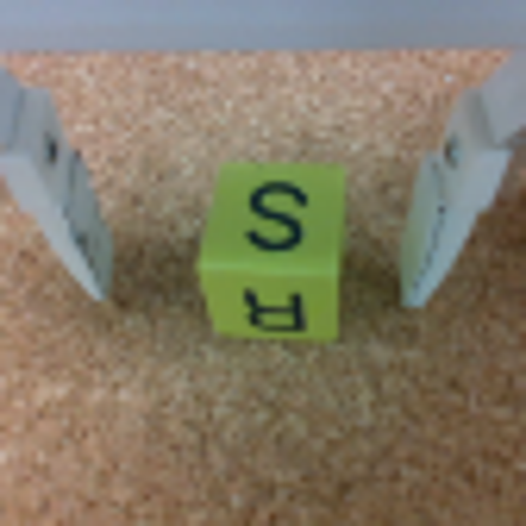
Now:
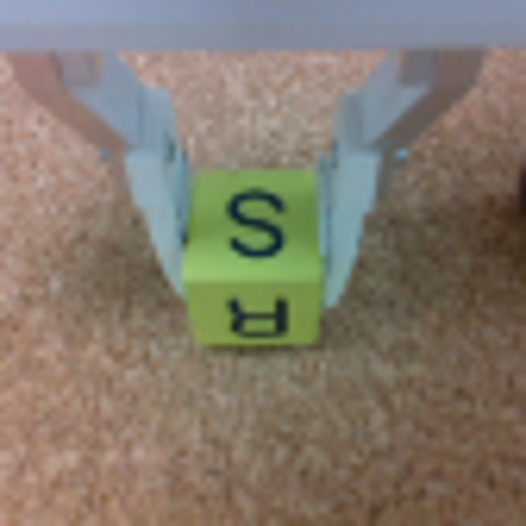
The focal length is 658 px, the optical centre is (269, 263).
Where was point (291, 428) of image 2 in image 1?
[275, 394]
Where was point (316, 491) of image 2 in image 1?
[288, 458]
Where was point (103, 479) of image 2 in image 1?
[86, 414]
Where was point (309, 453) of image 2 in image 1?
[289, 421]
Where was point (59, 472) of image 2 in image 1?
[46, 402]
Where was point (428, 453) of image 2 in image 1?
[410, 439]
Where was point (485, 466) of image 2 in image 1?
[466, 460]
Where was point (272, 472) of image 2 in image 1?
[249, 433]
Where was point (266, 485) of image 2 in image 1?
[240, 444]
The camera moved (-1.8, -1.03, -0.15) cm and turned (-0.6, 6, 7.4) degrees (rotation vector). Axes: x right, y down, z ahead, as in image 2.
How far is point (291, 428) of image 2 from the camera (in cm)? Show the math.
In image 1: (275, 394)
Lens distortion: small
Corrected for the turn = (275, 394) rotated by (0.6, -6, -7.4) degrees = (223, 390)
Parallax in x = 223 - 291 = -68 px
Pixels from centre = 223 - 269 = -46 px
Depth = (focal length * move right - pixels from centre * move ahead) / parallax = (658 * (-1.8) - (-46) * (-0.15)) / (-68) = (-1184.4 - 6.9) / (-68) = -1191.3 / (-68) = 17.5 cm
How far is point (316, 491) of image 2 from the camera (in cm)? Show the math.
In image 1: (288, 458)
Lens distortion: small
Corrected for the turn = (288, 458) rotated by (0.6, -6, -7.4) degrees = (244, 451)
Parallax in x = 244 - 316 = -72 px
Pixels from centre = 244 - 269 = -25 px
Depth = (focal length * move right - pixels from centre * move ahead) / parallax = (658 * (-1.8) - (-25) * (-0.15)) / (-72) = (-1184.4 - 3.75) / (-72) = -1188.15 / (-72) = 16.5 cm
